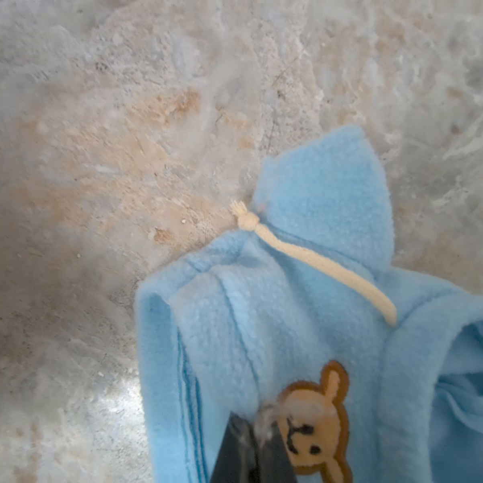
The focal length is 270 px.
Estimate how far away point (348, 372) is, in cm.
10.2
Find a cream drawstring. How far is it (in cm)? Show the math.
Location: (248, 220)
Edge pixels: (230, 207), (396, 314)
Size in the image = sqrt((396 - 230)^2 + (314 - 207)^2) = 197 px
Actual size ≈ 8.4 cm
Distance = focal length * actual size / size in the image = 270 * 8.4 / 197 = 11.5 cm
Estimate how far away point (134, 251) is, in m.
0.13
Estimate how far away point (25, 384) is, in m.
0.13
